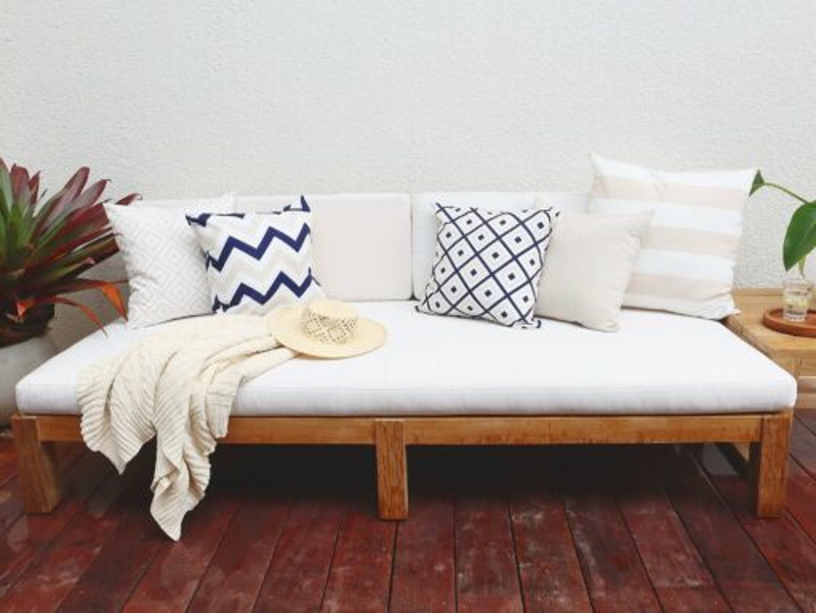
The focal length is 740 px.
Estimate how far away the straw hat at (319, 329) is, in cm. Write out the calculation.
Edges: (267, 327), (384, 327)
Actual size ≈ 34.3 cm
Size in the image = 384 − 267 = 117 px
Depth = focal length × actual size / size in the image = 740 × 34.3 / 117 = 216.9 cm
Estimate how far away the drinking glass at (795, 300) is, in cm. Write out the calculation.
Edges: (797, 277), (797, 322)
Actual size ≈ 14.2 cm
Size in the image = 322 − 277 = 45 px
Depth = focal length × actual size / size in the image = 740 × 14.2 / 45 = 233.5 cm
